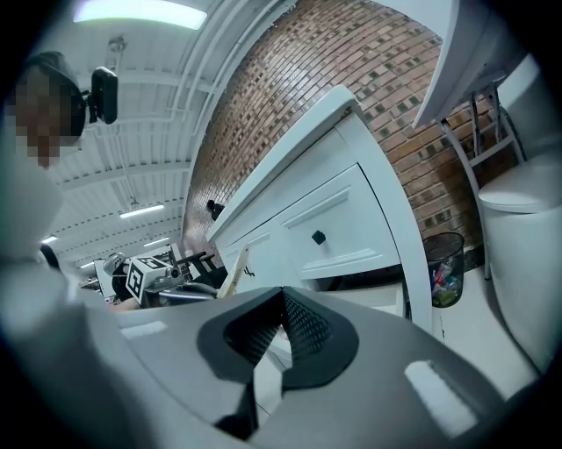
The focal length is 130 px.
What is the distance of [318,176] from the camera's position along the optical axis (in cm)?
28.9

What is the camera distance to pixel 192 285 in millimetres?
227

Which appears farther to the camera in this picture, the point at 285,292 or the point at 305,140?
the point at 305,140

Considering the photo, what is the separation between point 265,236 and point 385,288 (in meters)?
0.40

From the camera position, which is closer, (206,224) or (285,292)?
(285,292)

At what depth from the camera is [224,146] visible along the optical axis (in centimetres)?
139.4

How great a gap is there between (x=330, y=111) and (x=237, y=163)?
50.99 inches

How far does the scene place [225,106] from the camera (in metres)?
1.23

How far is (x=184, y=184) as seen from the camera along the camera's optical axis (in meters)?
3.12

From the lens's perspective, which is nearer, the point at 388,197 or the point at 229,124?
the point at 388,197

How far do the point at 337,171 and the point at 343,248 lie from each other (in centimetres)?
17.3

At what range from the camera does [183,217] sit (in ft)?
12.61

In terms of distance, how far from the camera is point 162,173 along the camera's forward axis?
225.1cm

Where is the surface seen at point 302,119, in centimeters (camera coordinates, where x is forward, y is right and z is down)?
(23.9, 4.3, -22.0)

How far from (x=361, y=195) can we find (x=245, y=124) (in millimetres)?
1326

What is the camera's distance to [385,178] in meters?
0.20

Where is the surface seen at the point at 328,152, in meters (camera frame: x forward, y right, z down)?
(0.258, 0.101, -0.153)

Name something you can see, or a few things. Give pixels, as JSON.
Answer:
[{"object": "bin", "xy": [443, 262]}]
